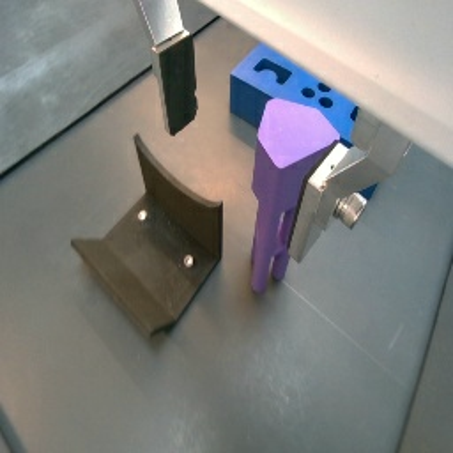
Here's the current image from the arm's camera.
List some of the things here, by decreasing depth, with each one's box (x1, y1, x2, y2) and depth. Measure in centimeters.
- blue block with holes: [230, 44, 357, 143], 39.7 cm
- black plastic bracket: [71, 136, 223, 336], 30.9 cm
- purple plastic block: [251, 99, 340, 292], 18.7 cm

